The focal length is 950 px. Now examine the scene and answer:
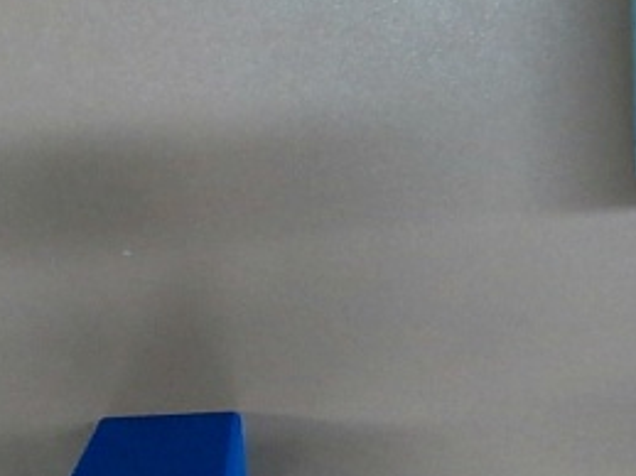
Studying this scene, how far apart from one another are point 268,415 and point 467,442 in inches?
2.47

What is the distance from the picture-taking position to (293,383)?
289mm

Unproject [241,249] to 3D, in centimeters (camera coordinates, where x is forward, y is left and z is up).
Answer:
(28.1, 2.3, -0.4)

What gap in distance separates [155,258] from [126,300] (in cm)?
1.6

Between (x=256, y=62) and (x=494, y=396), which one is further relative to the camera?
(x=494, y=396)

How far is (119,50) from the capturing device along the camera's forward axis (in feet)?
0.89

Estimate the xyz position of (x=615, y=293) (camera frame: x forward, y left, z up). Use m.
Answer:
(0.288, -0.088, -0.017)

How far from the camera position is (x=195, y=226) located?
0.917 ft

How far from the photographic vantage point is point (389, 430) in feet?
0.96

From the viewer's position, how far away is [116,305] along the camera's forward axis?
282 mm

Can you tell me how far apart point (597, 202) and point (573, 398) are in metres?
0.06

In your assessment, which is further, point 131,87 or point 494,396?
point 494,396

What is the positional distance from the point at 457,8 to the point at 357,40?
1.14 inches

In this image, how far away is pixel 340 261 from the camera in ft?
0.93

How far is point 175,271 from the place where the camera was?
0.924 ft

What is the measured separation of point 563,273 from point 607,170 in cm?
3.2

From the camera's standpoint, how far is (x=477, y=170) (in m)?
0.28

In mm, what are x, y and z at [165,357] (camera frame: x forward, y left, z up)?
(286, 47, -37)

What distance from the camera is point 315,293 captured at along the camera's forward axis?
28.5 centimetres
